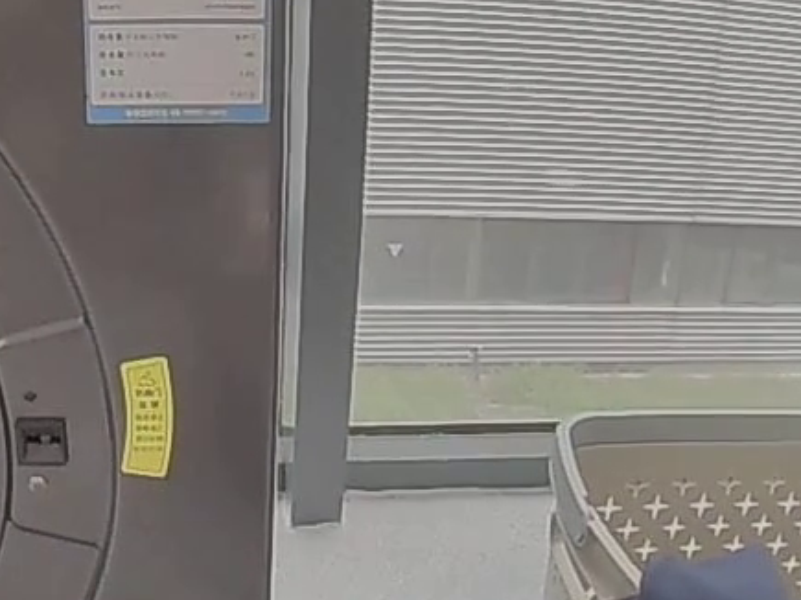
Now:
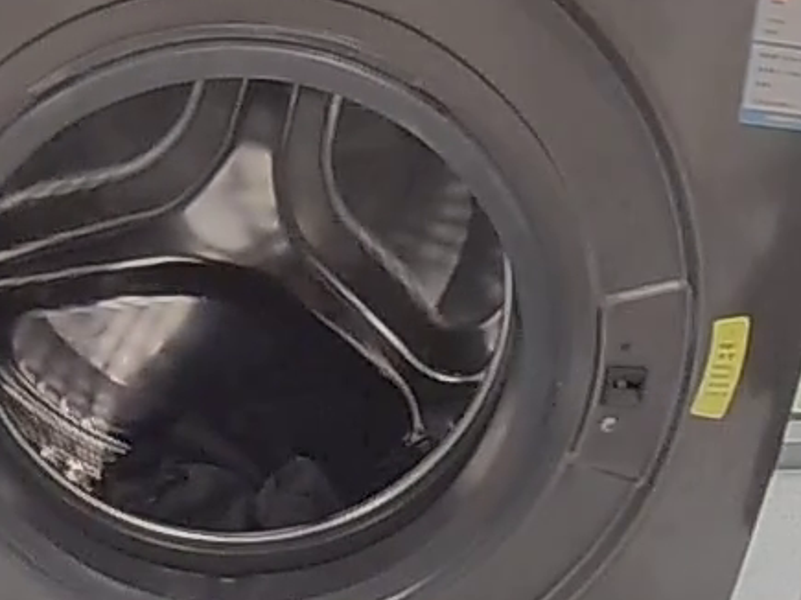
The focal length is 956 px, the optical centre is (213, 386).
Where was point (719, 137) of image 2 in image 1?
[70, 146]
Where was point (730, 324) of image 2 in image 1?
[142, 368]
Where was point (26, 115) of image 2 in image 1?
out of view
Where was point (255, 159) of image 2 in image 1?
out of view
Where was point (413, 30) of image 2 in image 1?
out of view
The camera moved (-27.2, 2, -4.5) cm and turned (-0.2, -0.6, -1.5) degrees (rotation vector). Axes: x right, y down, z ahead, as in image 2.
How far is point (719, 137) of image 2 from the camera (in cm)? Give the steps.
Same point in image 1: (70, 146)
Lens distortion: too large to triangulate
Estimated depth ≈ 38.9 cm
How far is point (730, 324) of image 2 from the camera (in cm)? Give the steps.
Same point in image 1: (142, 368)
Lens distortion: too large to triangulate
Estimated depth ≈ 42.8 cm
